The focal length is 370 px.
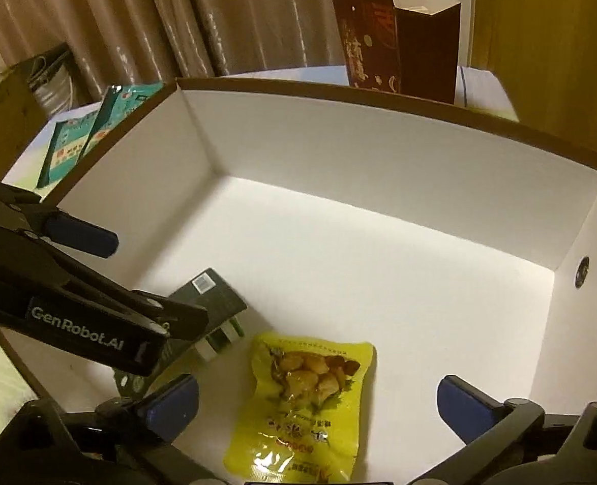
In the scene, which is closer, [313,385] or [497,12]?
[313,385]

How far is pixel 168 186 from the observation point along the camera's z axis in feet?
1.092

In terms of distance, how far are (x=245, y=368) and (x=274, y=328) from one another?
0.120 feet

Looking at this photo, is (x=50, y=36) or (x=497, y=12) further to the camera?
(x=50, y=36)

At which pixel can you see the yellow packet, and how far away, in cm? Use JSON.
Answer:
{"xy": [304, 403], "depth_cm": 21.4}

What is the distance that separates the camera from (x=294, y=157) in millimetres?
311

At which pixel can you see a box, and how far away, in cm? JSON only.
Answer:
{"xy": [90, 134], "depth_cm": 46.5}

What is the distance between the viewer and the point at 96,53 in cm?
125.0

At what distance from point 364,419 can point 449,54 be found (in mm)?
312

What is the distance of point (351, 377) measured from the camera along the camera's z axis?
22.3 centimetres

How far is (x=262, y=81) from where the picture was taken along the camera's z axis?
0.265 meters

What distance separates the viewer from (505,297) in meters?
0.245

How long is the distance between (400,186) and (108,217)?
0.230 meters

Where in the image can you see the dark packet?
(212, 302)

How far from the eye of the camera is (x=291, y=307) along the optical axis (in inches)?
10.80

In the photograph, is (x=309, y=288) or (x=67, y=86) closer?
(x=309, y=288)

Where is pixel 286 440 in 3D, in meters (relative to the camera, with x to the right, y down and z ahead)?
(-0.008, 0.116, 0.203)

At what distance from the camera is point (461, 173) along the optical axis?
23.4 cm

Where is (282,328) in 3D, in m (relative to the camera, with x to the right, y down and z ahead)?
(-0.011, 0.060, 0.265)

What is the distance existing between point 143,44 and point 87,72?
31.1cm
